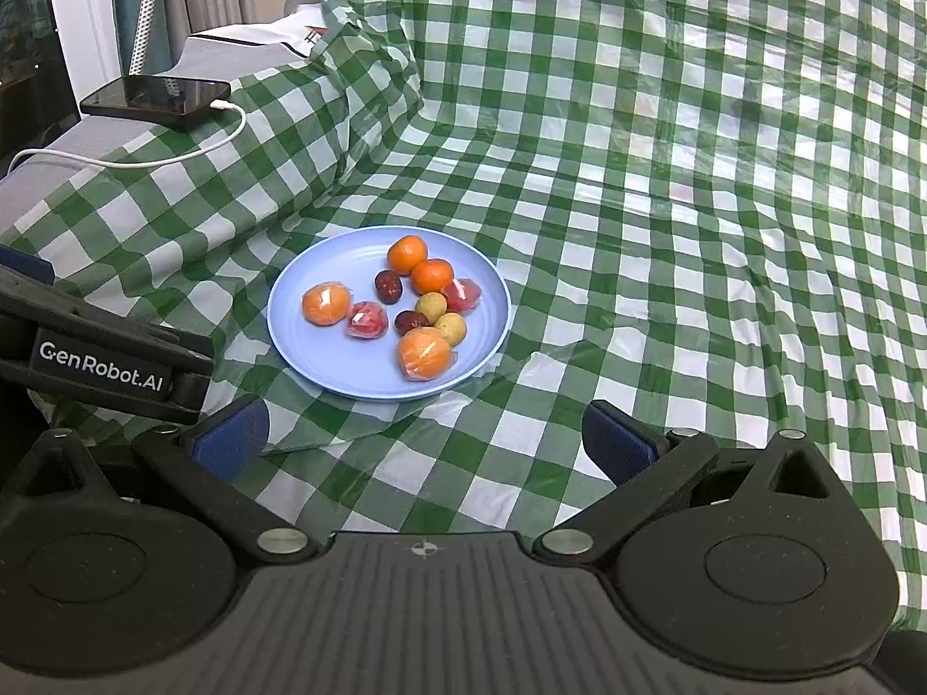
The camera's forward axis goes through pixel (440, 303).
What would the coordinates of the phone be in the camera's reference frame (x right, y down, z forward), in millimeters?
(-234, -168, 373)
